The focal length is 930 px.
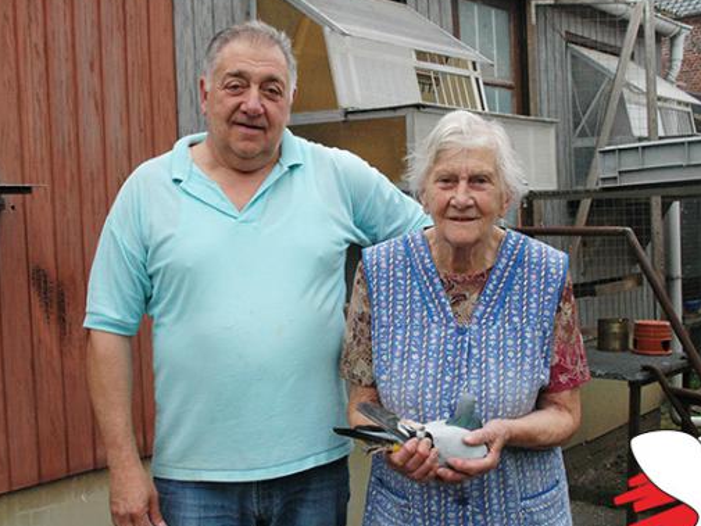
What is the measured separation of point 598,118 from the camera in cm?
766

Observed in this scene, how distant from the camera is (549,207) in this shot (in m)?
7.32

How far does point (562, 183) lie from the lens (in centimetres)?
757

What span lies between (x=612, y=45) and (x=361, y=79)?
4466 mm

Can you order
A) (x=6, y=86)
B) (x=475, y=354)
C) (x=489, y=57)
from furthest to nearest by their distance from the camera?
(x=489, y=57)
(x=6, y=86)
(x=475, y=354)

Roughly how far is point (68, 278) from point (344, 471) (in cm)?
165

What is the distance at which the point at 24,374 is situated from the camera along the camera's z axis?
328 centimetres

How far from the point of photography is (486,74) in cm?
674

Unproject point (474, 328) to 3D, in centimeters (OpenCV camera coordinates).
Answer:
(26, 14, 199)

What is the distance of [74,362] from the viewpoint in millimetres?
3457

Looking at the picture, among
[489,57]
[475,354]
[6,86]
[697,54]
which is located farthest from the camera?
[697,54]

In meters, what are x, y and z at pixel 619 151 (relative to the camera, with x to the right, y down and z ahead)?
(1.75, -0.72, 6.08)

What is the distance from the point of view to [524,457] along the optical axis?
203cm

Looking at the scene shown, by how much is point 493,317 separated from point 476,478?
349 millimetres

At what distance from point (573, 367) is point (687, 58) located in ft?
69.2

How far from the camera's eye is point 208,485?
6.86 ft

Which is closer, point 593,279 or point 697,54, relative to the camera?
point 593,279

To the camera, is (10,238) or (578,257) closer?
(10,238)

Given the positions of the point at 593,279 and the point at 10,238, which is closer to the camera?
the point at 10,238

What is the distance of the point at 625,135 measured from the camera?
25.1ft

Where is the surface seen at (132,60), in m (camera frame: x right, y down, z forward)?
(-0.88, -0.82, 3.72)

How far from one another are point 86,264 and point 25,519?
3.18 ft

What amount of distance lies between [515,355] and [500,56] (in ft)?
17.6
